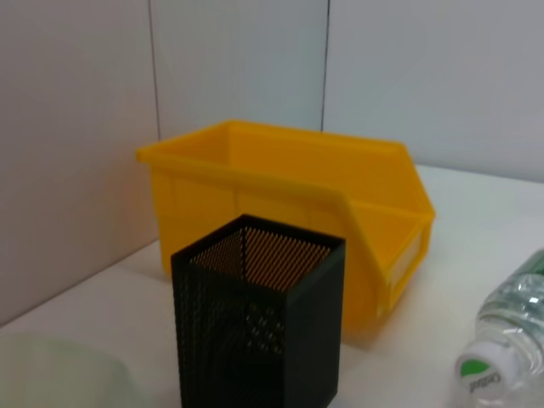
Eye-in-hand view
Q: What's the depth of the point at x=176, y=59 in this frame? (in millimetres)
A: about 508 millimetres
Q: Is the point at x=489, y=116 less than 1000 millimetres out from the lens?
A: yes
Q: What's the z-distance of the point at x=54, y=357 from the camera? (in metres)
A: about 0.292 metres
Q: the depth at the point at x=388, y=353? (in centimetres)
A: about 36.8 centimetres
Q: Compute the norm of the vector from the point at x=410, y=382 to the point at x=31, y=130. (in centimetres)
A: about 32.1 centimetres
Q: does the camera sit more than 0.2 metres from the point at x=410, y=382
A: yes
